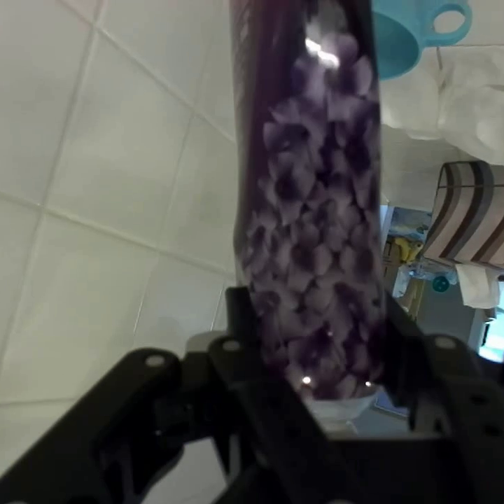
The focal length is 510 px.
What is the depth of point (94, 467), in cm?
8.7
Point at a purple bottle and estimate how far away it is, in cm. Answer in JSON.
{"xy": [306, 82], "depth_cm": 13.5}
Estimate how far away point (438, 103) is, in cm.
46.4
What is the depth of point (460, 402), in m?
0.095
